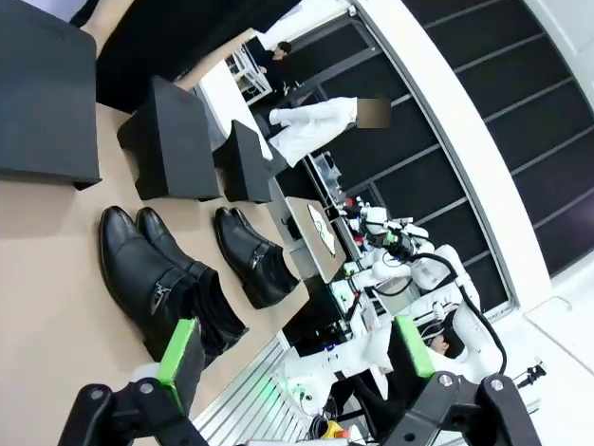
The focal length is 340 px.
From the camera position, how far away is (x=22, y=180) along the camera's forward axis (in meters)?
0.34

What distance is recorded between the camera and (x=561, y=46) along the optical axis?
3.01 meters

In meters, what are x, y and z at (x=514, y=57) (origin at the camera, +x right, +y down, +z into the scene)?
(2.767, -2.127, 3.406)

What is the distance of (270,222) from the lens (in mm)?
1259

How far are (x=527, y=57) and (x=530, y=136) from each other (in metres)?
1.08

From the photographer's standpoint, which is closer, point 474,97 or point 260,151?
point 260,151

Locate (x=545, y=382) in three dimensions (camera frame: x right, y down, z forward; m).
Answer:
(2.093, 1.335, 2.131)

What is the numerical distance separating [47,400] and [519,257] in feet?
14.23

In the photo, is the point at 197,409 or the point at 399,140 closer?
the point at 197,409

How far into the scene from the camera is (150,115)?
58.9 cm

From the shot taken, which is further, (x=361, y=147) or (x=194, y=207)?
(x=361, y=147)

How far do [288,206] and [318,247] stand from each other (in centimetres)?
34.9

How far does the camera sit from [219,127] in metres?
1.32

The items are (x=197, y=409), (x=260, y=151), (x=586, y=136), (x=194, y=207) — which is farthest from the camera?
(x=586, y=136)

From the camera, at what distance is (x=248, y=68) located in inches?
141.60

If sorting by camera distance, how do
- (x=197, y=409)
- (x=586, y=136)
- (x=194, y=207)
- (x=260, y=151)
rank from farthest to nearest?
1. (x=586, y=136)
2. (x=260, y=151)
3. (x=194, y=207)
4. (x=197, y=409)

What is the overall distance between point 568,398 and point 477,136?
298.2cm

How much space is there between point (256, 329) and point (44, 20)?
2.430ft

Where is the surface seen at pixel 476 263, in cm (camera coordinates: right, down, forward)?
(223.0, 49.2, 385.4)

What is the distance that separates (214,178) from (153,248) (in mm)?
329

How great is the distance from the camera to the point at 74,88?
383mm

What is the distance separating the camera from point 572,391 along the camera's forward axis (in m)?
1.82

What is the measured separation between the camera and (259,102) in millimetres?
4530
